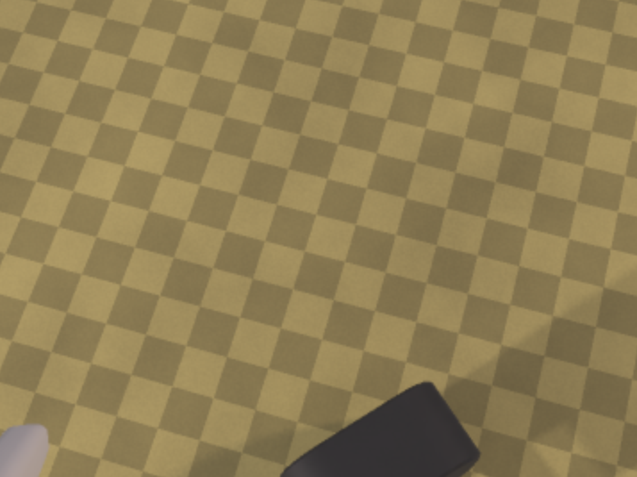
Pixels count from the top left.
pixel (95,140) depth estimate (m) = 0.303
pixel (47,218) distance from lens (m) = 0.293
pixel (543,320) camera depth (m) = 0.278
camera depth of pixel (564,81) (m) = 0.307
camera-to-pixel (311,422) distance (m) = 0.268
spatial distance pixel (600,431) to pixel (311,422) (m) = 0.080
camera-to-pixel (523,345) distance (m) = 0.275
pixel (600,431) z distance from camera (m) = 0.265
